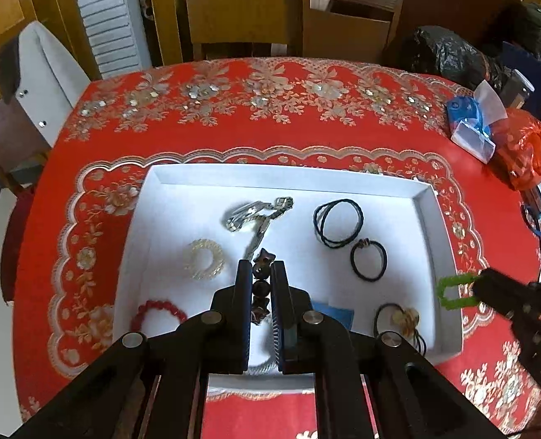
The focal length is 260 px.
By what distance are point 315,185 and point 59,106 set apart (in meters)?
0.728

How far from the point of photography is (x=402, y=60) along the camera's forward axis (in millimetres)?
685

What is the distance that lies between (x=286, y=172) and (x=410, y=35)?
78.1 cm

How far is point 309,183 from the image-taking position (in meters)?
0.283

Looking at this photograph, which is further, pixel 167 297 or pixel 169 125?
pixel 169 125

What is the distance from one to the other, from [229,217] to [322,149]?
156mm

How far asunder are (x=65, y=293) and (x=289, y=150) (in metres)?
0.327

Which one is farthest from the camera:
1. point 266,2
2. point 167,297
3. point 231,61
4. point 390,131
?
point 266,2

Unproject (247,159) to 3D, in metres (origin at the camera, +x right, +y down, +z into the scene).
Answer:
(-0.029, -0.074, 0.308)

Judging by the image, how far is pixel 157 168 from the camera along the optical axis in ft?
0.834

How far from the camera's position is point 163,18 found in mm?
624

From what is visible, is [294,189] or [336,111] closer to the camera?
[294,189]

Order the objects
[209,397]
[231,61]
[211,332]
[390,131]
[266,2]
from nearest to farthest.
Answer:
[211,332] < [209,397] < [390,131] < [231,61] < [266,2]

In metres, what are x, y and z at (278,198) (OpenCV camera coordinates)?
(0.009, -0.023, 0.281)

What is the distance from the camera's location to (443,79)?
0.507 metres

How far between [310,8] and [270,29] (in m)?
0.164

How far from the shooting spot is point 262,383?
186 mm

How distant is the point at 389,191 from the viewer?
29.3 centimetres

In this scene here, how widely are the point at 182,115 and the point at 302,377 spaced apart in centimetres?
36.4

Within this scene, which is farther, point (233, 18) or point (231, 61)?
point (233, 18)

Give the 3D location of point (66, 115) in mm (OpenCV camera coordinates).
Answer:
(-586, -295, 515)

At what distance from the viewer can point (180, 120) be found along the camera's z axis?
1.092ft

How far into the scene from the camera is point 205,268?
24.1 cm
